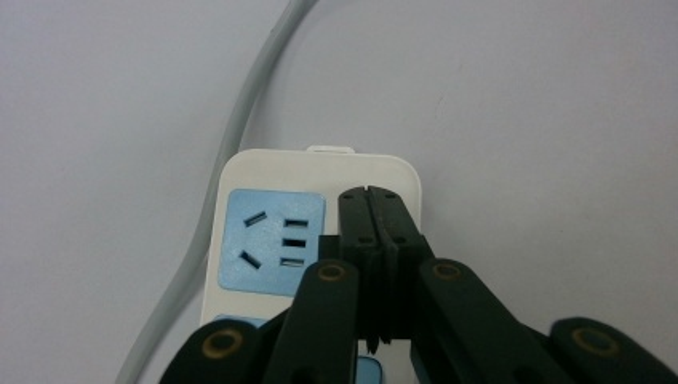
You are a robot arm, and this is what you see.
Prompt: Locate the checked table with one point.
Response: Can't see any checked table.

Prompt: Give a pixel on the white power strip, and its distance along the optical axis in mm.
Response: (255, 172), 125 millimeters

